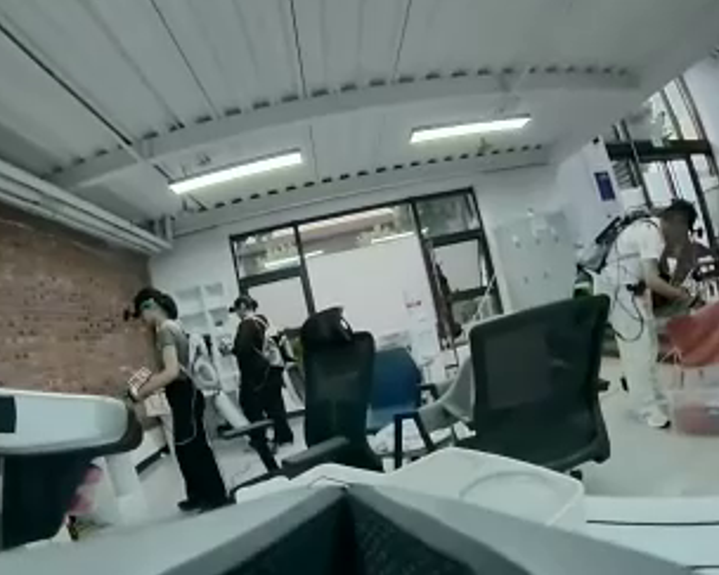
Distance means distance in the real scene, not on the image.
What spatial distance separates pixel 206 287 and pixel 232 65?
8.502 feet

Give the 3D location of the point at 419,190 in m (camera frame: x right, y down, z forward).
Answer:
(0.728, -1.173, 4.234)

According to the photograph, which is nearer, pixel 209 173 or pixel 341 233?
pixel 209 173

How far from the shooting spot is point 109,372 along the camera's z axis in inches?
120.75

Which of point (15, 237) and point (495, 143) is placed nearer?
point (15, 237)

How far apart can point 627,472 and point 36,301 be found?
168.53 inches

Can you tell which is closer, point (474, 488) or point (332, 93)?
point (474, 488)

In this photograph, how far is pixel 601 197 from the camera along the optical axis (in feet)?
14.039

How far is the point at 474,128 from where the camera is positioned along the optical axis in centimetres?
310.4

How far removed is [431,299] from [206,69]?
317.1 centimetres

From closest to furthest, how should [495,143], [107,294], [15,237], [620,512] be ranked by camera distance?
[620,512]
[15,237]
[107,294]
[495,143]

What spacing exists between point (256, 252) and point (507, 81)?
10.331 ft

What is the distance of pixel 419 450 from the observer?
146.5 centimetres

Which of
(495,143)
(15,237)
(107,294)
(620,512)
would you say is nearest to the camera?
(620,512)

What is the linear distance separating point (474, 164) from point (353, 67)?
91.59 inches

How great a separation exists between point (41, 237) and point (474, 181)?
463.8cm

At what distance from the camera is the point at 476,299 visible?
4.126m

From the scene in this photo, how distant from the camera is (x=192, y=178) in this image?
2910 millimetres

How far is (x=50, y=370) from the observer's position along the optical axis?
7.564 ft

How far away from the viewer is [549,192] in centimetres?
427.0

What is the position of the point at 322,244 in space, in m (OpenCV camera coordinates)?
(-0.425, -0.498, 4.129)

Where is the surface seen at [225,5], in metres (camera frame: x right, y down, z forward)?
(-0.732, -1.592, 1.655)

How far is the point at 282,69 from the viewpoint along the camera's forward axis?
2.342 m
